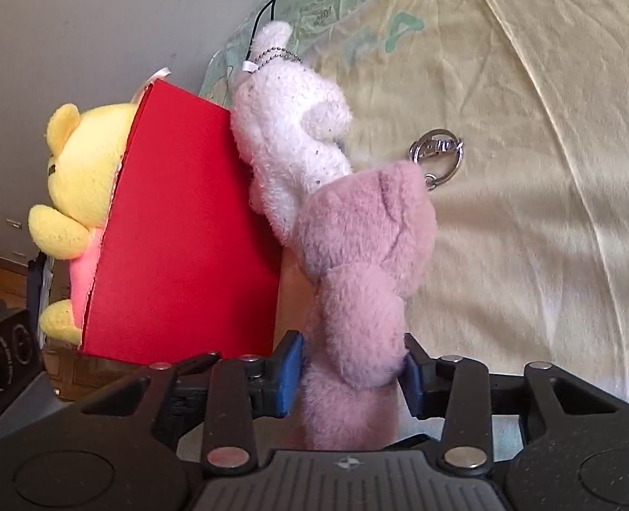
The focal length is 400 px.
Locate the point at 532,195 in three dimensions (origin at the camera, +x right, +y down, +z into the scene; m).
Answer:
(0.087, -0.024, 0.143)

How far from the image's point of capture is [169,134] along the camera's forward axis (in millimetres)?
251

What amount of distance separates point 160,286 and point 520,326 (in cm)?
19.7

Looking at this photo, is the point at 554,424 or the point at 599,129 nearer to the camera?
the point at 554,424

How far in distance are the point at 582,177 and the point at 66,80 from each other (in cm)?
101.9

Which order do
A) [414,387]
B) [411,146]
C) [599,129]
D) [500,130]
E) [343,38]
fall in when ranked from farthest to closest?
[343,38] → [411,146] → [500,130] → [599,129] → [414,387]

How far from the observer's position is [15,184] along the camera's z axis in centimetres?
122.0

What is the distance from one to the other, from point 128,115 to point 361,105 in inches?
6.31

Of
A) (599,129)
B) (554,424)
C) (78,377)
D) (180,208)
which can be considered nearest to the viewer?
(554,424)

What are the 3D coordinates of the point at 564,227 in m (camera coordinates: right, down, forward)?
(0.093, -0.010, 0.129)

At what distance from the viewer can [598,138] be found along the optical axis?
122 mm

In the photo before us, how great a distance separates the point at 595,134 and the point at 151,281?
24.2 centimetres

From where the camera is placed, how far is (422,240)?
0.459 ft

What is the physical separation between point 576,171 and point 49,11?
2.945ft

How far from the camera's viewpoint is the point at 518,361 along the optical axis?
0.433 feet

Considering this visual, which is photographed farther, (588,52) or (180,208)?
(180,208)

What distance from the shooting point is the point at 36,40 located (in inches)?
24.78

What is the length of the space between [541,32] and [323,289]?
159 mm

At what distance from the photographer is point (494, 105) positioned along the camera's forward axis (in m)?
0.17

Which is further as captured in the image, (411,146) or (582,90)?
(411,146)

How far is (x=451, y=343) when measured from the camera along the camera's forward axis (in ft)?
0.52

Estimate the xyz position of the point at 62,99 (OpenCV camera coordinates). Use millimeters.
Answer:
(-650, -383, 822)

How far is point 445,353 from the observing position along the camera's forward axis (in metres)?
0.16
